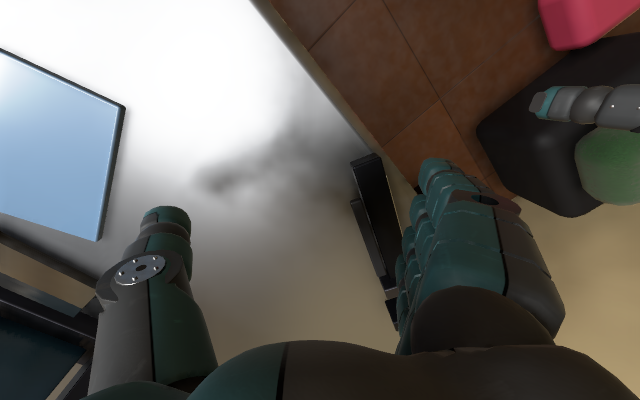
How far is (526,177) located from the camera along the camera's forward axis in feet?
2.661

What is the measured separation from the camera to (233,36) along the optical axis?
16.2 cm

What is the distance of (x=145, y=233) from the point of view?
0.429 ft

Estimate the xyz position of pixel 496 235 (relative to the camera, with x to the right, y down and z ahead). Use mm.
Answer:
(52, 10, 66)

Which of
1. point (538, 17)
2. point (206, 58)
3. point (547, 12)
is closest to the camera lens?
point (206, 58)

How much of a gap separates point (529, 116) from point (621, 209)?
497mm

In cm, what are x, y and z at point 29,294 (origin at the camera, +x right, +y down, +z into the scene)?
(-27.4, 8.9, 21.2)

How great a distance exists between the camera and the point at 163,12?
6.03 inches

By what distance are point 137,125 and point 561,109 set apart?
13.95 inches

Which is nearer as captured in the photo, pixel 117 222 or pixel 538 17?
pixel 117 222

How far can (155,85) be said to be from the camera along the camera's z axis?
172mm

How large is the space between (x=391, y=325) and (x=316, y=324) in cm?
10.7

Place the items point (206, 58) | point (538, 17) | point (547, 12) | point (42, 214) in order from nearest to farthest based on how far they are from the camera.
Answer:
point (206, 58), point (42, 214), point (547, 12), point (538, 17)

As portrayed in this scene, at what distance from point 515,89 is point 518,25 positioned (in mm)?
212

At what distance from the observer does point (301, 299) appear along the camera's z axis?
0.283 m

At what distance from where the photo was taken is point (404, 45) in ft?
2.577

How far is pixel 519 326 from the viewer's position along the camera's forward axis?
0.042 m

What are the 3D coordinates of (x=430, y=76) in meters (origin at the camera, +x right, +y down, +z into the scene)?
(0.410, -0.458, 0.834)

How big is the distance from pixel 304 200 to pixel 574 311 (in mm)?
1016

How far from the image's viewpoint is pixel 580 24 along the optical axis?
68.6 centimetres

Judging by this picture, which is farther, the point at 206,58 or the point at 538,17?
the point at 538,17

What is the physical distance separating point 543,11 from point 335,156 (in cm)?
105.9

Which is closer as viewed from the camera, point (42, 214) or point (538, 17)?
point (42, 214)
